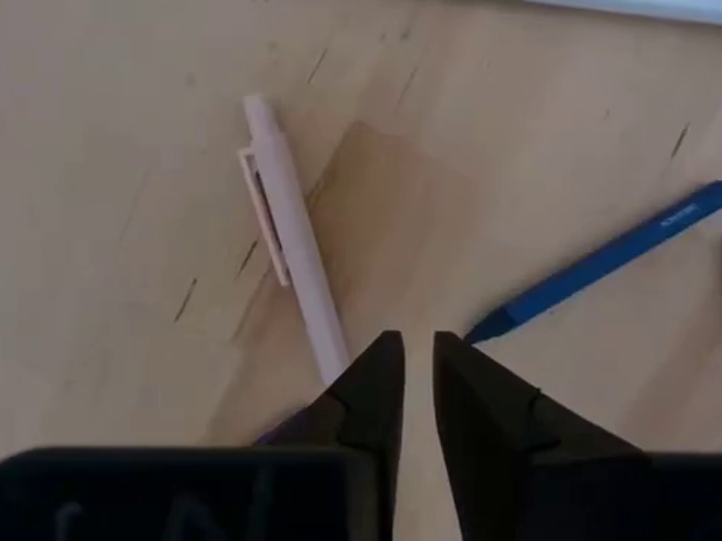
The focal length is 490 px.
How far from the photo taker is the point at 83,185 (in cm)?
12.8

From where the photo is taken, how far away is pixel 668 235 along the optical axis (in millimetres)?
138

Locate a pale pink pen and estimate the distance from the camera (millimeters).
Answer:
[291, 239], 134 millimeters

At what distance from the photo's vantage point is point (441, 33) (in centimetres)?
12.6

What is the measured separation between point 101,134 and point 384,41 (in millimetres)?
76

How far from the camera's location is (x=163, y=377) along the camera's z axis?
14.2cm

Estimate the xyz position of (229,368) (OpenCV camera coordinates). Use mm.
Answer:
(-38, 29, 143)

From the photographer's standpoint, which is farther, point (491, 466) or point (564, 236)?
point (564, 236)

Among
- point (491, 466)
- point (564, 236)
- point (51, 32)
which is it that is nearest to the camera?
point (491, 466)

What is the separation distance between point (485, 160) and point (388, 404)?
87mm

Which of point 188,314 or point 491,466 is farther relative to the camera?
point 188,314

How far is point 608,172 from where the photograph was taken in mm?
138

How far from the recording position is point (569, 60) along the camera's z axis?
130 millimetres

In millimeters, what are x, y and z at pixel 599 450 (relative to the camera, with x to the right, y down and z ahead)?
(28, 21, 56)

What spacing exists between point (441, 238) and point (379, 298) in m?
0.025

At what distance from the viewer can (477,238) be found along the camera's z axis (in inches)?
5.51

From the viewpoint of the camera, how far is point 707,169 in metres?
0.141

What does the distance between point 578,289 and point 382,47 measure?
0.087 m
